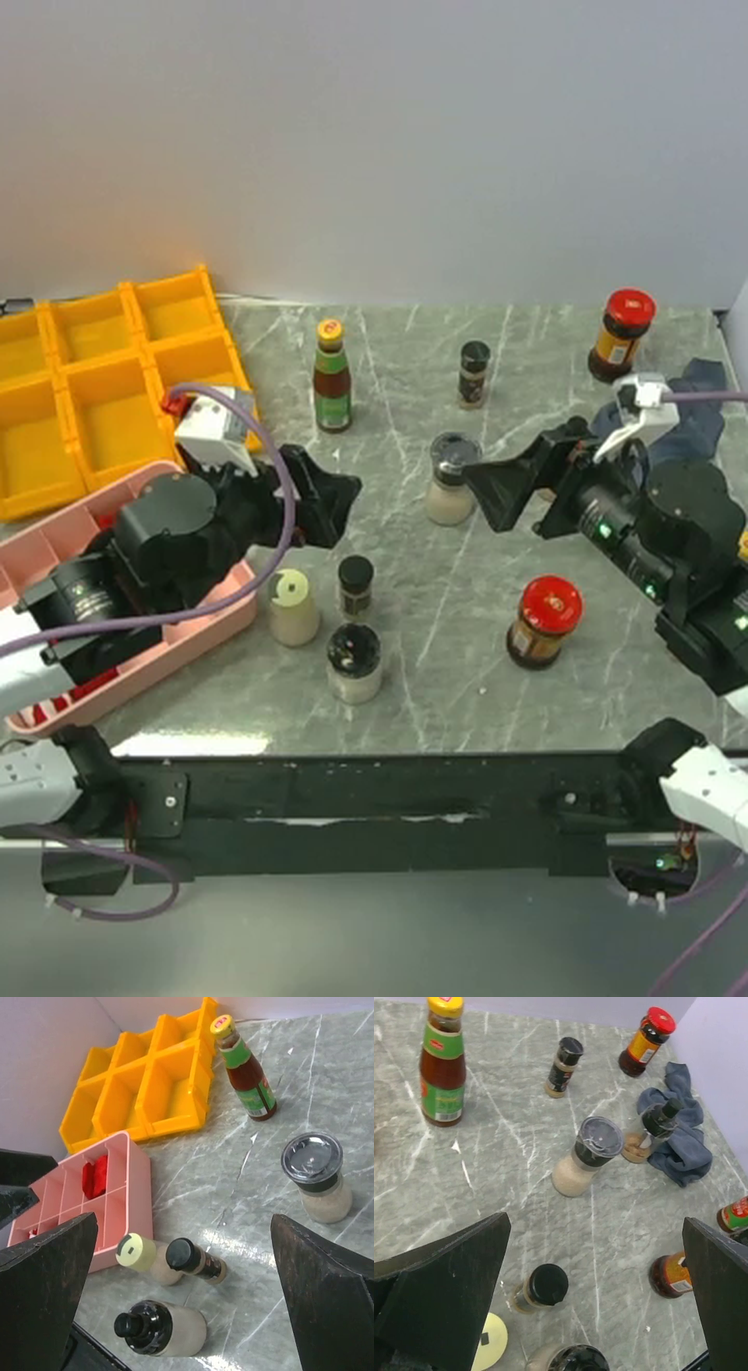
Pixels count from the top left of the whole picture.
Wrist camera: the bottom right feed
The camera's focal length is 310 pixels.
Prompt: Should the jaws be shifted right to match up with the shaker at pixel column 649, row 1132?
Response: Yes.

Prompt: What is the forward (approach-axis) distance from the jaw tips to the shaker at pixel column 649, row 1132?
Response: 31.0cm.

